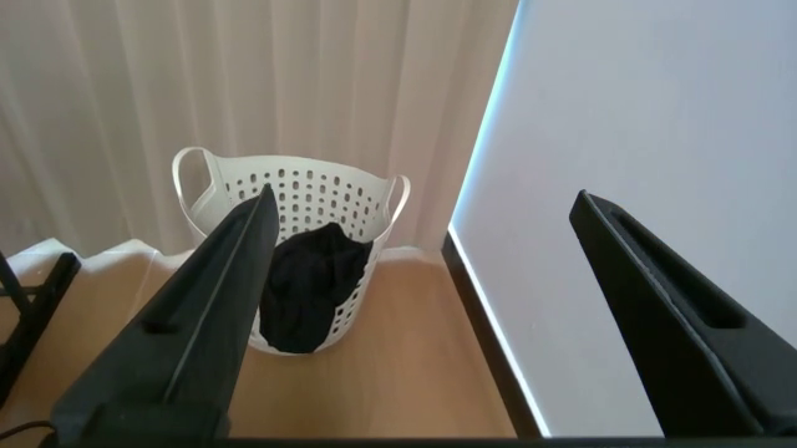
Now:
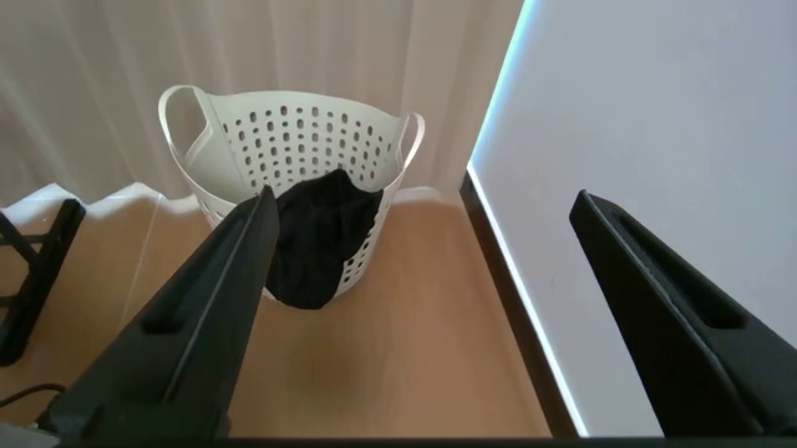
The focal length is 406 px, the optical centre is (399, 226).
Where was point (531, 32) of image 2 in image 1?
[500, 110]
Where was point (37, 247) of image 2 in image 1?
[31, 298]
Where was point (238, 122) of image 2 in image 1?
[239, 182]
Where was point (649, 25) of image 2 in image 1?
[593, 104]
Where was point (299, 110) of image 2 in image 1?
[295, 173]
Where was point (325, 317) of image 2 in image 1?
[314, 369]
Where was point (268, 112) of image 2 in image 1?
[267, 174]
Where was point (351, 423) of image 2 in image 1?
out of view
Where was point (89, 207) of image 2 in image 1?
[84, 261]
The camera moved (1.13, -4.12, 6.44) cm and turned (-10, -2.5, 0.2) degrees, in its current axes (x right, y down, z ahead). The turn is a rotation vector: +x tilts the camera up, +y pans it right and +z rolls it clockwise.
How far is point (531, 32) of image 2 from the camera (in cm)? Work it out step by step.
In image 1: (500, 110)
Lens distortion: small
Corrected for the turn = (500, 110) rotated by (10, 2.5, -0.2) degrees = (526, 26)
Shift in y = 26 − 32 = -6 px, too small to triangulate
Estimated depth ≈ 79.9 cm
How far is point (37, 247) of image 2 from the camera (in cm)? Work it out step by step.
In image 1: (31, 298)
Lens distortion: too large to triangulate
Estimated depth ≈ 89.3 cm
